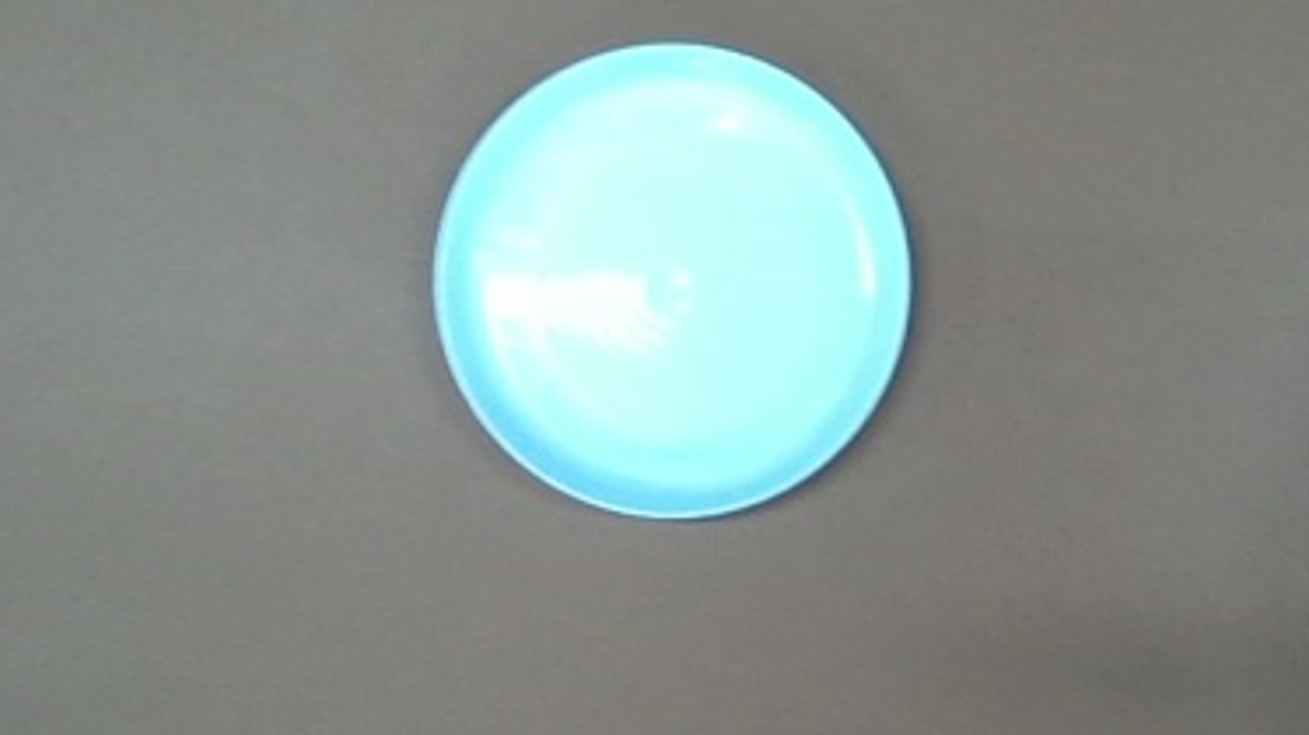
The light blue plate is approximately 186 mm in width.
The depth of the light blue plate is 542 mm.
